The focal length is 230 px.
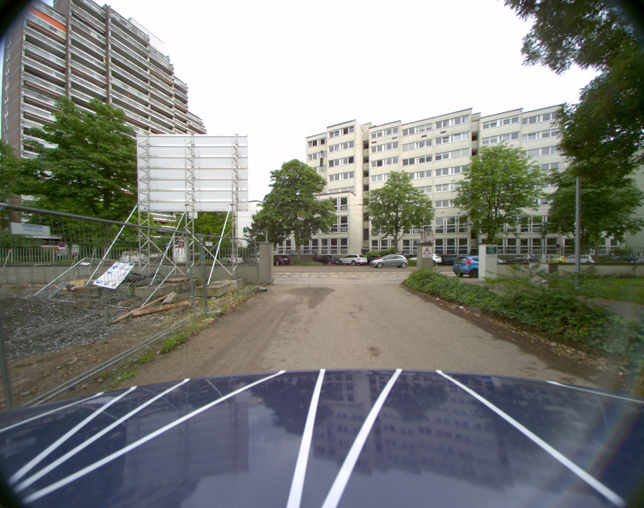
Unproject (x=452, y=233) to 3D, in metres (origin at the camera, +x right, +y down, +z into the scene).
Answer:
(22.18, -3.94, 38.69)

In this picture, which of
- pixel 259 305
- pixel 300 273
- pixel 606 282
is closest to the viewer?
pixel 259 305

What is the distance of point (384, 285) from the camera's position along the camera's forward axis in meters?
11.2

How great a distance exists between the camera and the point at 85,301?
7.36 meters

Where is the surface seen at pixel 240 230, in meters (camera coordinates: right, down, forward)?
(-16.83, -5.36, 46.23)

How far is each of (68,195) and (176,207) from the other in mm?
7839

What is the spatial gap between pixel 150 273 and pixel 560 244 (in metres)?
53.5

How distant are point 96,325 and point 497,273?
1441cm

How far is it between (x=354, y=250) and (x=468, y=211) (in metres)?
18.0

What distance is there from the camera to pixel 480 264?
1089 centimetres

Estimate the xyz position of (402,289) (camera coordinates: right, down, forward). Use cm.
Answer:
(338, 142, 960)

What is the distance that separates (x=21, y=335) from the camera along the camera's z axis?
426cm

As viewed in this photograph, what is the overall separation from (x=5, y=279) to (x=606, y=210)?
113ft

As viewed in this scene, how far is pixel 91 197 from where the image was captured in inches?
496

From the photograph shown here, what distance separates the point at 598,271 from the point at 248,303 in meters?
15.6

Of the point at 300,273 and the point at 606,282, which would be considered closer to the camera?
the point at 606,282

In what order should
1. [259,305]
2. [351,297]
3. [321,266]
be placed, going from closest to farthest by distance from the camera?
[259,305] → [351,297] → [321,266]

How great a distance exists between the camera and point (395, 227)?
32.4 metres

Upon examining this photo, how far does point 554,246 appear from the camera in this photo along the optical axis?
38248 mm

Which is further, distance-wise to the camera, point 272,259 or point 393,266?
point 393,266

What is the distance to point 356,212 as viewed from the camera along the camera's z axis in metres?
40.7

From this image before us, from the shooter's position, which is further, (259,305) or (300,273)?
(300,273)

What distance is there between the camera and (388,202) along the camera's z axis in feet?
90.5
